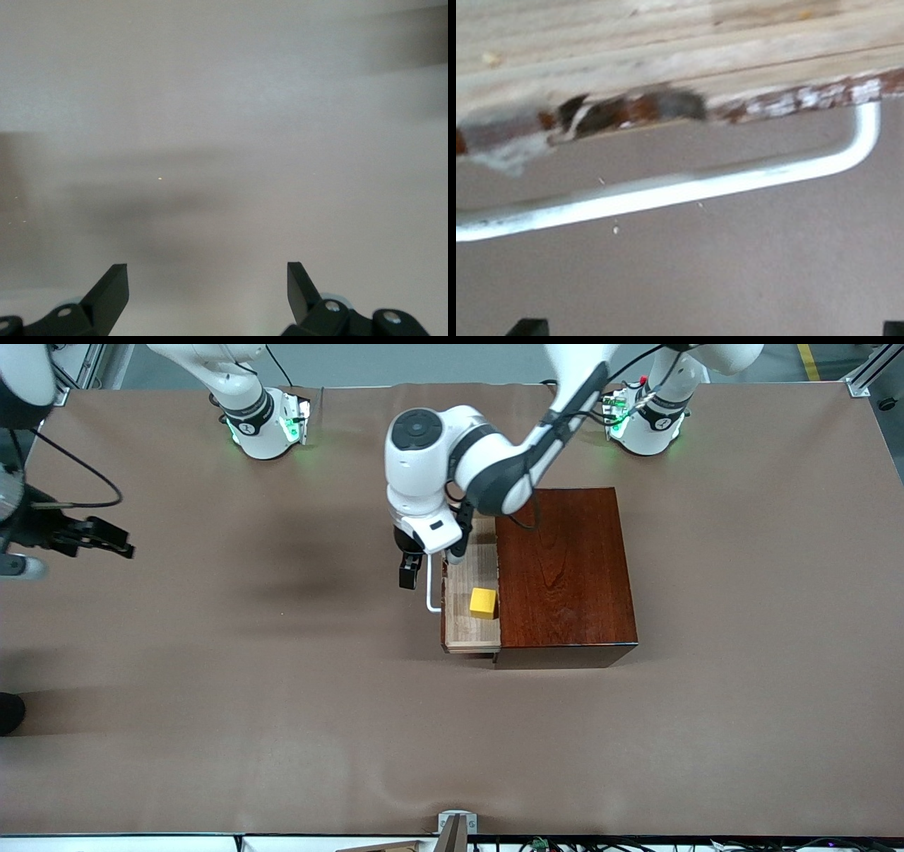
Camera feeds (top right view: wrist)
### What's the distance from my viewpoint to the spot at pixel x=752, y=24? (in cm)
22.1cm

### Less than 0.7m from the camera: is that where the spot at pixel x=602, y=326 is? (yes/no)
yes

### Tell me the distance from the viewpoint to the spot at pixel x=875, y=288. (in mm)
381mm

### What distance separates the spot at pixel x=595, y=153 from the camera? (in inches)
13.9in

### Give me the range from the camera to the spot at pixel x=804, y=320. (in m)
0.386m

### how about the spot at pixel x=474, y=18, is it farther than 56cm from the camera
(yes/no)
no

